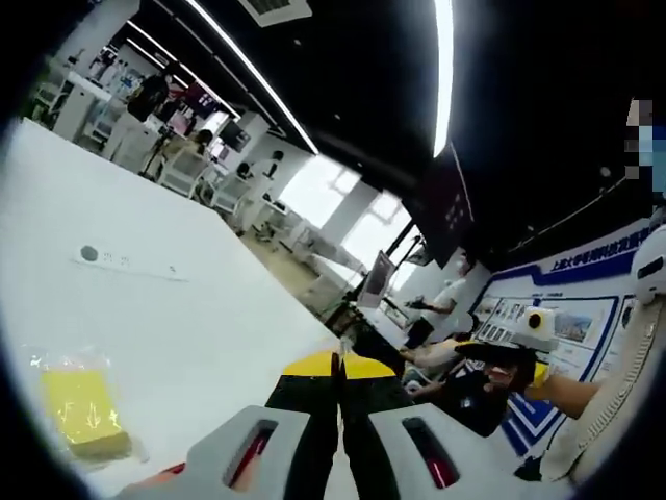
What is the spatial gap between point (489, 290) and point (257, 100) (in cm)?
704.9

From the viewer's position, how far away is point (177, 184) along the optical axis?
1919mm

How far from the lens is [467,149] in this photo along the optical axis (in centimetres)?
218.0

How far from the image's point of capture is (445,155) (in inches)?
28.66

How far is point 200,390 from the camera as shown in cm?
21.4

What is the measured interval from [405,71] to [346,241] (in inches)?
152.32

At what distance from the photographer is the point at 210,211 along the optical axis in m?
0.972

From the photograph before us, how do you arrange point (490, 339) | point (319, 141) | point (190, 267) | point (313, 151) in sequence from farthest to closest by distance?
point (313, 151) → point (319, 141) → point (490, 339) → point (190, 267)

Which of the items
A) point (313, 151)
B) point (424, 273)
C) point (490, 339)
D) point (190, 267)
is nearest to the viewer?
point (190, 267)

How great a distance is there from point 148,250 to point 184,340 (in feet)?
0.820

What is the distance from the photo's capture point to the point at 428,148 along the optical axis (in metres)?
2.923

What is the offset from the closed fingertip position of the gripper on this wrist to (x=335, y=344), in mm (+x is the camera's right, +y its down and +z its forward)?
(-4, 258, 555)

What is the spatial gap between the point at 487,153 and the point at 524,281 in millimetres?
1816

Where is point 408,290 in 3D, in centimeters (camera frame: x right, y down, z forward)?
(150.9, 84.6, 446.9)

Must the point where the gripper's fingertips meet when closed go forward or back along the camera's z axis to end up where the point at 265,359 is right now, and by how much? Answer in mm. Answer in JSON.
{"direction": "forward", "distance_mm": 262}

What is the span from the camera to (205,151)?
193.9 cm

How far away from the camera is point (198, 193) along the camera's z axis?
2.637m

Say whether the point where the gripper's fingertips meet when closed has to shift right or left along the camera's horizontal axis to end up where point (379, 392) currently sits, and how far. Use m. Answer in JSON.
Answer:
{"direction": "right", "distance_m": 0.017}

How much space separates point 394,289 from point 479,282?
189.5 cm

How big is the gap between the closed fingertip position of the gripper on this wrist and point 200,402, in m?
0.243

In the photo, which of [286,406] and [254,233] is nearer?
[286,406]

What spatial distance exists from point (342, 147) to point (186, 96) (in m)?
3.550

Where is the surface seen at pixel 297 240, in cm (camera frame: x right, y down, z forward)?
(-96.6, -24.2, 522.0)

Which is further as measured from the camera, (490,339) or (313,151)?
(313,151)

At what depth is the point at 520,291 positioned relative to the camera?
7.227 ft

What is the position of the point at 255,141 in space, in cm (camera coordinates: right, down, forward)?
(-251.2, -333.8, 583.5)

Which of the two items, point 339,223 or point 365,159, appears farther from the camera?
point 339,223
